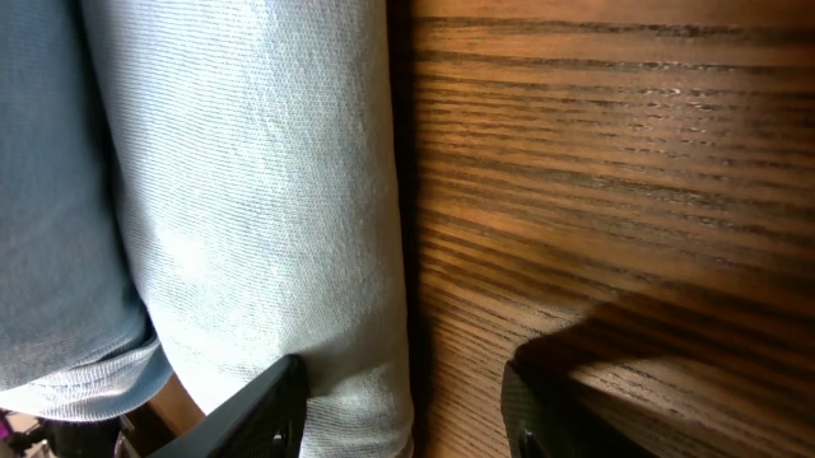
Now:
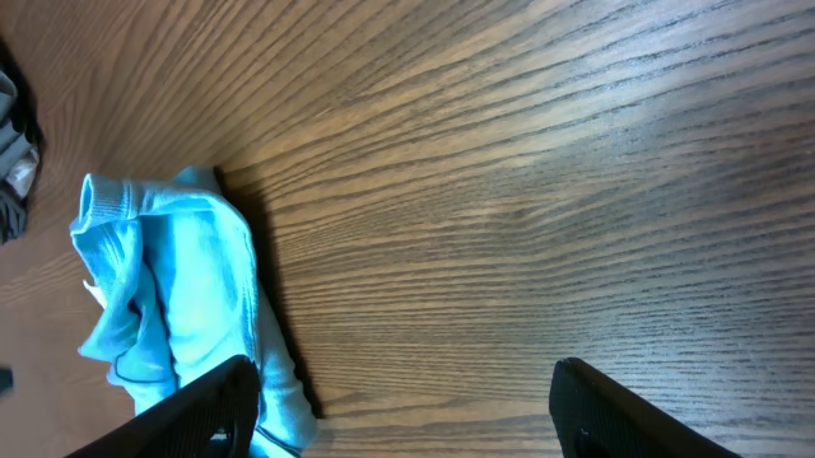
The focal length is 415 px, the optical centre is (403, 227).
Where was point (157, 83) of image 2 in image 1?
out of view
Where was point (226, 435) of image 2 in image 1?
on the gripper
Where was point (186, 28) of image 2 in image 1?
out of view
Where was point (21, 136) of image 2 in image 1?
out of view
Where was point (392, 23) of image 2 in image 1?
out of view
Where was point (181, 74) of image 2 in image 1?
out of view
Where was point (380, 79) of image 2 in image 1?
out of view
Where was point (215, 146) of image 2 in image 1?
out of view
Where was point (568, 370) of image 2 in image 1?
on the gripper
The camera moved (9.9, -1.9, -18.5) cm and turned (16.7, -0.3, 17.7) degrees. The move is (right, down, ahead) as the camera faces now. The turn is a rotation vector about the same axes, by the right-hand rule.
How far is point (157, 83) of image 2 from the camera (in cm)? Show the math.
In image 1: out of view, so can't triangulate
Estimated depth: about 29.0 cm
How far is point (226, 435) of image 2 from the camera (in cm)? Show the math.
In image 1: it moves with the camera, so can't triangulate
Estimated depth: about 8.1 cm
